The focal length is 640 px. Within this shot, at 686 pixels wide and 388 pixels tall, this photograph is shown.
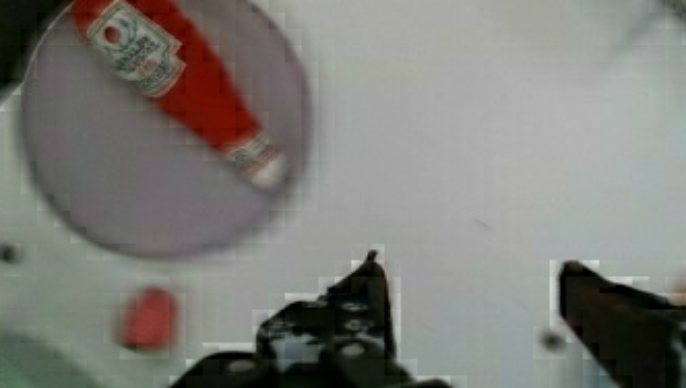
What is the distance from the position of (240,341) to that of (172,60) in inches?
9.25

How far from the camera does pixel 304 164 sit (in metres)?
0.535

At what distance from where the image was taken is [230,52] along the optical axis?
1.734 ft

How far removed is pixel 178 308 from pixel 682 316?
45.5 centimetres

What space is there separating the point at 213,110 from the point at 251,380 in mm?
425

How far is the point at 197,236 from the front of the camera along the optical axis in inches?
20.90

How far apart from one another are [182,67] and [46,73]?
0.113 metres

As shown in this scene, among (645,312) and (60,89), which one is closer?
(645,312)

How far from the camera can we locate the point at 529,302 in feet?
1.777

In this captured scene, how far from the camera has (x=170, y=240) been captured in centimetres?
52.9

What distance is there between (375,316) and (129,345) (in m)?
0.444

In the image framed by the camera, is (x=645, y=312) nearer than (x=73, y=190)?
Yes

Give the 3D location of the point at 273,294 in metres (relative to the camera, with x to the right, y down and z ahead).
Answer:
(-0.058, 0.084, 0.537)

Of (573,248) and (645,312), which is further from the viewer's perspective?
(573,248)

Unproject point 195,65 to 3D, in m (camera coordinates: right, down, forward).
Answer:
(-0.116, -0.101, 0.499)

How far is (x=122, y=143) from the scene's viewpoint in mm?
522

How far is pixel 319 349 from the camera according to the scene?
11.5cm

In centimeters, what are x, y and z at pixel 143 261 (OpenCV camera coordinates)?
(-16.3, 5.5, 52.8)

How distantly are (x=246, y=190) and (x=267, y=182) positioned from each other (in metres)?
0.019

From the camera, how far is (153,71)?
496 millimetres

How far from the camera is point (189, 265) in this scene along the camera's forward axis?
0.533m
